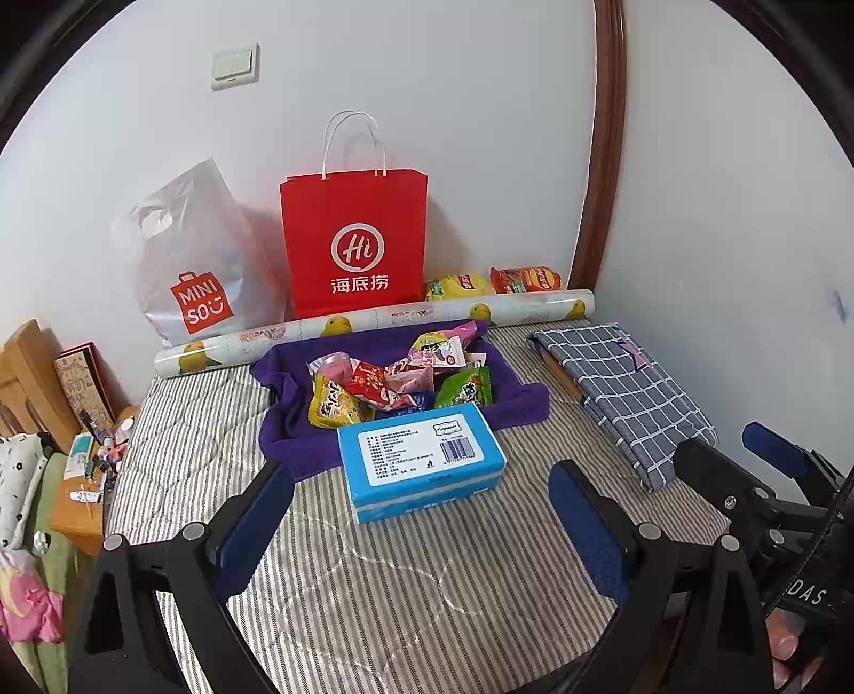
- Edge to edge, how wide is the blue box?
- 10 cm
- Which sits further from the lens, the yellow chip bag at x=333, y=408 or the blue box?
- the yellow chip bag
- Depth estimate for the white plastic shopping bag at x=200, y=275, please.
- 40 cm
